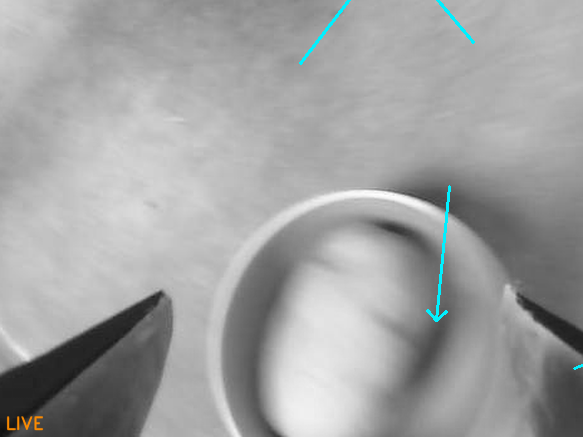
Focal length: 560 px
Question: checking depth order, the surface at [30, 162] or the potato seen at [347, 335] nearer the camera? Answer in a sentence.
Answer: Between the surface at [30, 162] and the potato seen at [347, 335], the lens is nearest to the potato seen at [347, 335].

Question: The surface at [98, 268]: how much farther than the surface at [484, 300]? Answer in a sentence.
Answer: The difference in camera distance, the surface at [98, 268] minus the surface at [484, 300], is 12.0 centimeters.

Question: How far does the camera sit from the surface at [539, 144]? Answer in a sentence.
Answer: From the lens, the surface at [539, 144] is about 25.4 centimeters away.

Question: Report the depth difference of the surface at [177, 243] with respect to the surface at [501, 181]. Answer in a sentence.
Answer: Compared with the surface at [501, 181], the surface at [177, 243] is farther from the lens by 6.3 centimeters.

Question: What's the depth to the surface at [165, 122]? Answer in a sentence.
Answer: The surface at [165, 122] sits 33.9 centimeters from the camera.

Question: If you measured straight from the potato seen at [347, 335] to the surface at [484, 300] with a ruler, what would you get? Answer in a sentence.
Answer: Taking depth into account, the potato seen at [347, 335] and the surface at [484, 300] are 5.7 centimeters apart.

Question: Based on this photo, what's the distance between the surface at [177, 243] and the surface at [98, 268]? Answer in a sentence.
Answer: The vector from the surface at [177, 243] to the surface at [98, 268] has a length of 5.4 centimeters.

